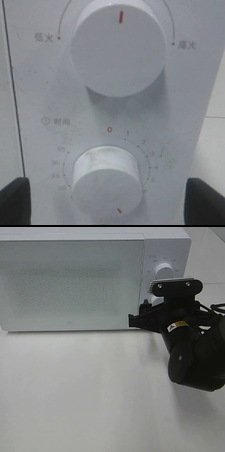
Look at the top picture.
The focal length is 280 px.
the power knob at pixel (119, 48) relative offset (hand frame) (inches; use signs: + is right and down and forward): (+0.2, -2.4, +0.3)
